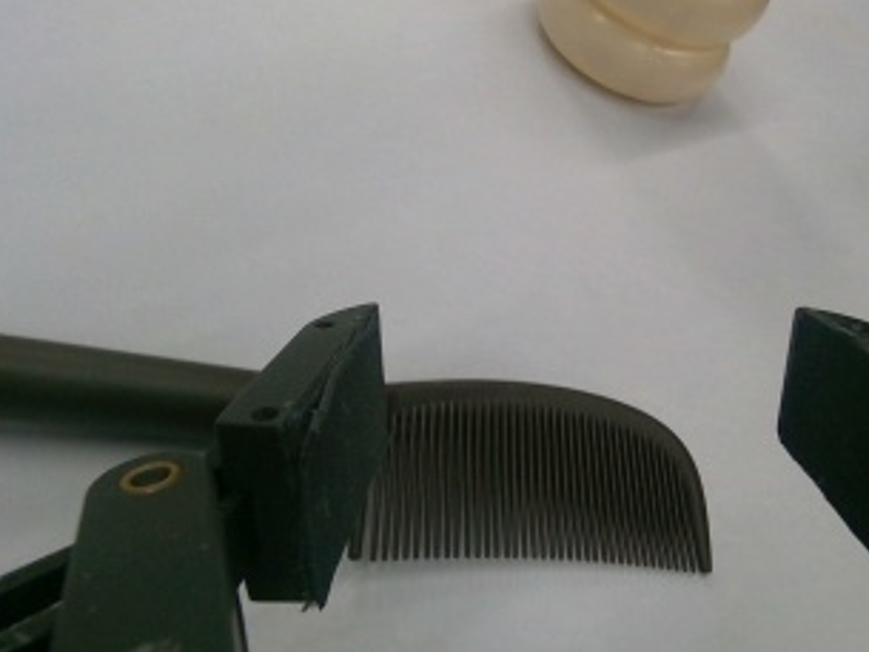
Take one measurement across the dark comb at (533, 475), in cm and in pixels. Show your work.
Real size ≈ 5.1 cm
Endpoints: (531, 556), (537, 386)
Size in pixels = √((537 − 531)² + (556 − 386)²) = 170 px
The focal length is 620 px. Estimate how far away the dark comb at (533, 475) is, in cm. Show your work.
Distance = focal length × real size ÷ size in pixels = 620 × 5.1 ÷ 170 = 18.6 cm
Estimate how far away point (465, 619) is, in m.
0.154
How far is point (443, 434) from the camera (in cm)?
17.5
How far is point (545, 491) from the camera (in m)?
0.178
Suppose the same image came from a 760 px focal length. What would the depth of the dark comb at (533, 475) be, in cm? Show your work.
Distance = focal length × real size ÷ size in pixels = 760 × 5.1 ÷ 170 = 22.8 cm
